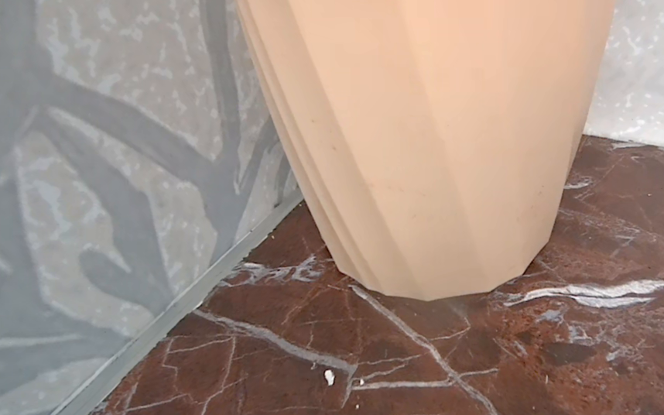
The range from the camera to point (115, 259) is 14.5 inches.
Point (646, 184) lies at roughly 13.7 inches from the camera.
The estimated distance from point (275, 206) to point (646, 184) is 12.5 inches.
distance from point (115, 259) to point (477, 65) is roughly 10.5 inches
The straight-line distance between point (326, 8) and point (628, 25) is 12.8 inches.
